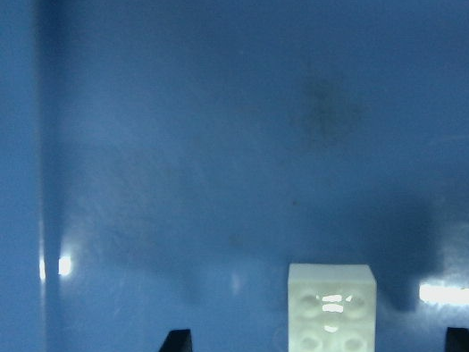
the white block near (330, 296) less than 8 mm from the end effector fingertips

no

